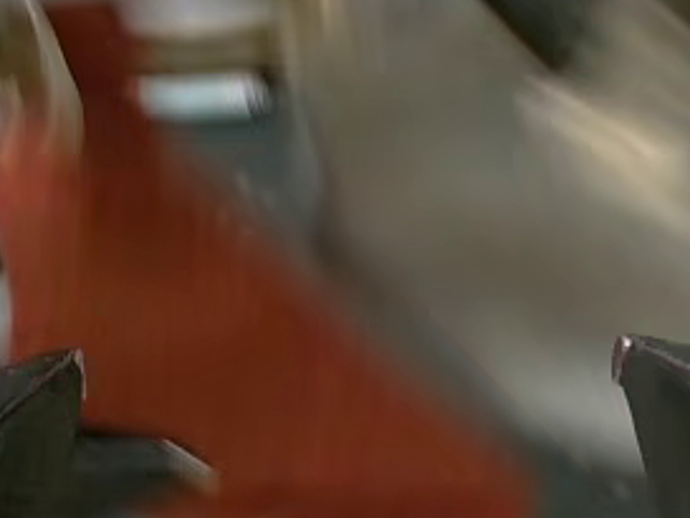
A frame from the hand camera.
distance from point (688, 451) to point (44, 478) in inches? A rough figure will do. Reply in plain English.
distance from point (688, 451) to point (44, 478) is roughly 2 inches
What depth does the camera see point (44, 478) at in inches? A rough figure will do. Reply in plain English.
The z-distance from the camera to point (44, 478) is 3 inches.
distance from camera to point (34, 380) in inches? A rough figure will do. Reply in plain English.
Looking through the camera, point (34, 380) is about 4 inches away.
